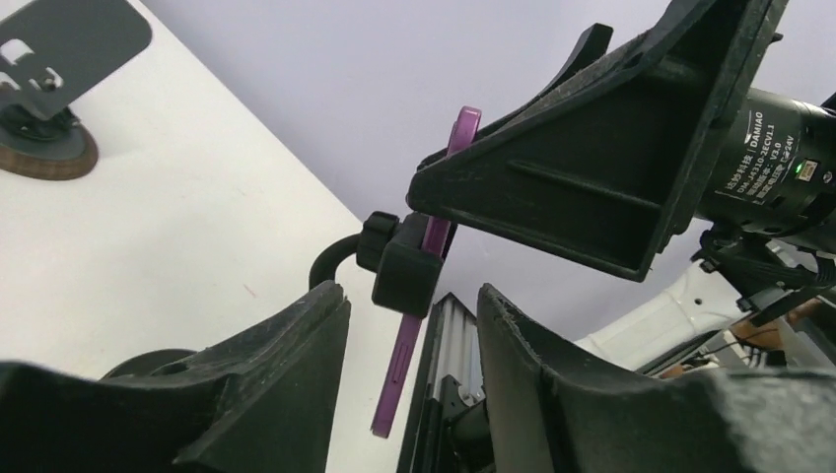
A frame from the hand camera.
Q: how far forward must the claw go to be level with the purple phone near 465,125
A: 4.6 centimeters
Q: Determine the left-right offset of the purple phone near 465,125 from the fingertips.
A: Right 1.9 centimeters
